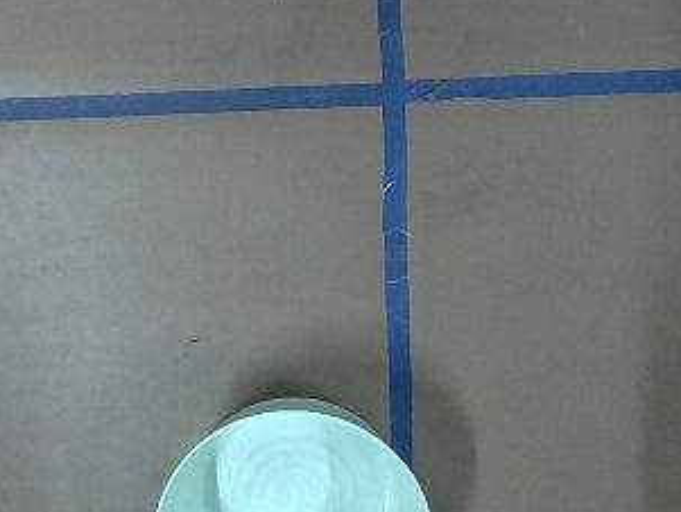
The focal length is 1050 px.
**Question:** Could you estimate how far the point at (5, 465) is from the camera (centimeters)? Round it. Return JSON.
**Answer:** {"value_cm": 49}

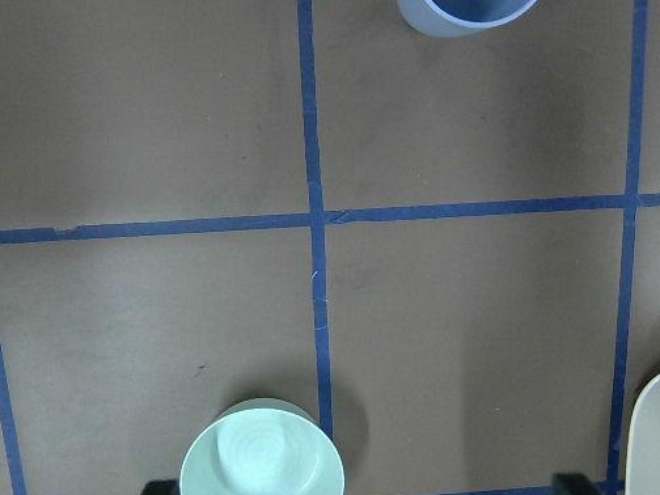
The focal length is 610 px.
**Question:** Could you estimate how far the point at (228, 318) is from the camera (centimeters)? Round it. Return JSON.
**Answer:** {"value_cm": 46}

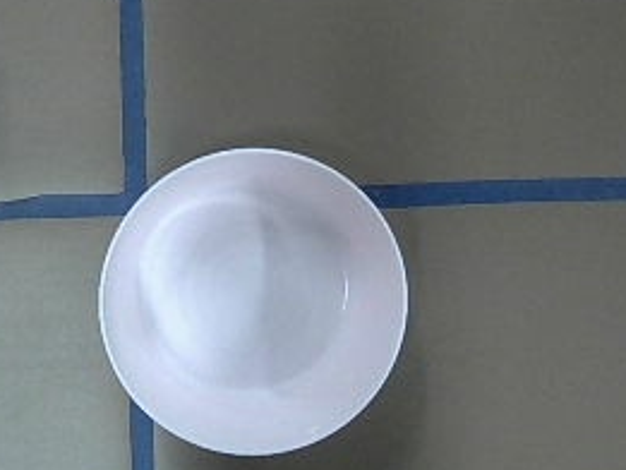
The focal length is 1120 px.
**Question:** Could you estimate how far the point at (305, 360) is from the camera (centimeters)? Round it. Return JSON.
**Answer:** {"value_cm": 47}

